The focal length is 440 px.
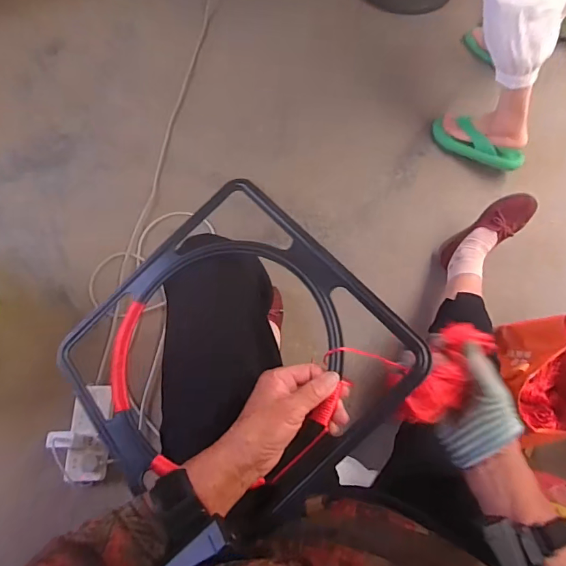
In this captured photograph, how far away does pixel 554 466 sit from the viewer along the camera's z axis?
3.192 feet

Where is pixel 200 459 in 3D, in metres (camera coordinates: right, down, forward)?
(-0.075, 0.160, 0.398)

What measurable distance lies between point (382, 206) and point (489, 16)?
0.500 metres

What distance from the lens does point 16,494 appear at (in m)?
0.969

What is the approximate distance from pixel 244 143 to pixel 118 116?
39.5cm

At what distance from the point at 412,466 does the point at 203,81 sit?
124.5cm

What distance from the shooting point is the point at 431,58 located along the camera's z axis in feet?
4.659

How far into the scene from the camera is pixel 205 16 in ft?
4.951

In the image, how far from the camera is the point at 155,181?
1.238 meters

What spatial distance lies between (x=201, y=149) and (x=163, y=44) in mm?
476

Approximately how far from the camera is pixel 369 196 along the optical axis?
1238mm

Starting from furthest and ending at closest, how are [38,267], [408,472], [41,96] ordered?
[41,96], [38,267], [408,472]

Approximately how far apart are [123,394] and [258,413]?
0.661ft

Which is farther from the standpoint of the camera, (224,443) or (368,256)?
(368,256)

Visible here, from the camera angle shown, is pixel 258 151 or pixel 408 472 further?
pixel 258 151

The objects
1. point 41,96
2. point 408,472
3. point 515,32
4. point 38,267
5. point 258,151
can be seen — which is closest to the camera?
point 408,472

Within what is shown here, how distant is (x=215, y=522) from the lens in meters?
0.363

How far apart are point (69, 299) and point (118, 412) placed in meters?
0.701

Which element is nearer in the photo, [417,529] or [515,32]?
[417,529]

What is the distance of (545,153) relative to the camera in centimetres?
120.5

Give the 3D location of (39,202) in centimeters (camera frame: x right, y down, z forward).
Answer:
(-69.4, -23.1, 125.5)

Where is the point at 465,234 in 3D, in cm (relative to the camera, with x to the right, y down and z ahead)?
(44.5, -11.7, 107.4)

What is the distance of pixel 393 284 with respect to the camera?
1.096 meters
